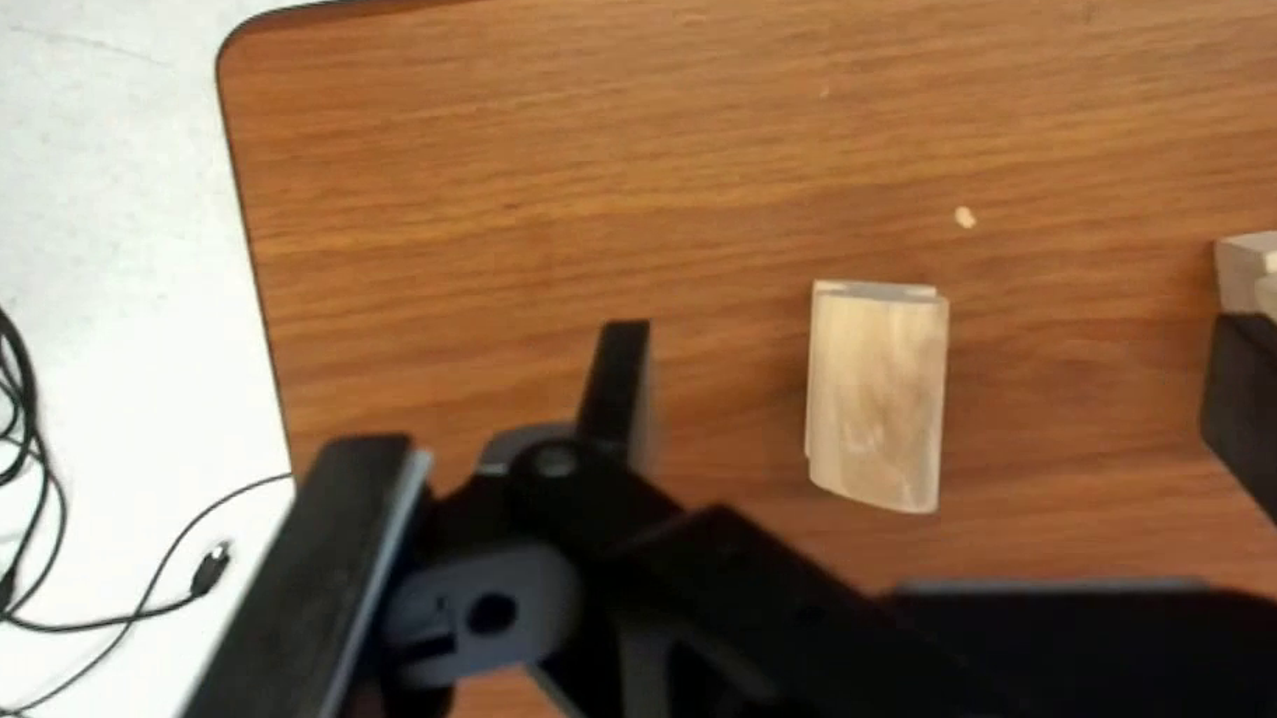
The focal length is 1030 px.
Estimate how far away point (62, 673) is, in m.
1.175
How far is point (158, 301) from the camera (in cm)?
108.7
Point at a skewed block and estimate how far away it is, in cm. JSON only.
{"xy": [877, 374], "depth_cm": 25.0}
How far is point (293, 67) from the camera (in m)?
0.277
